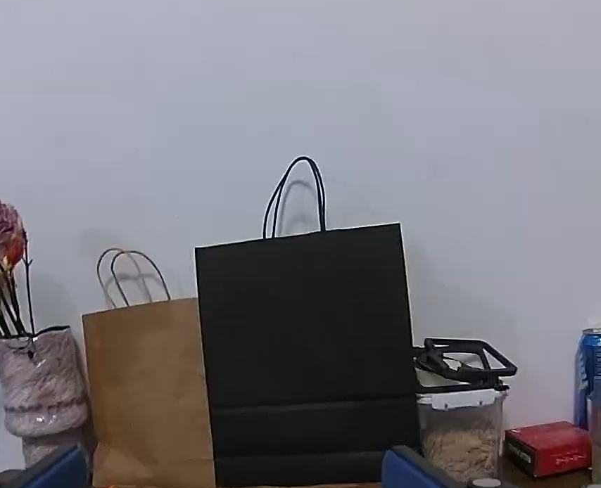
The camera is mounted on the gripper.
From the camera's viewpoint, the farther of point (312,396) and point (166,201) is point (166,201).
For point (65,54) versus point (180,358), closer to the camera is point (180,358).
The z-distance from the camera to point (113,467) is 668 mm.
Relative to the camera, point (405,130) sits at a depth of 702 mm.
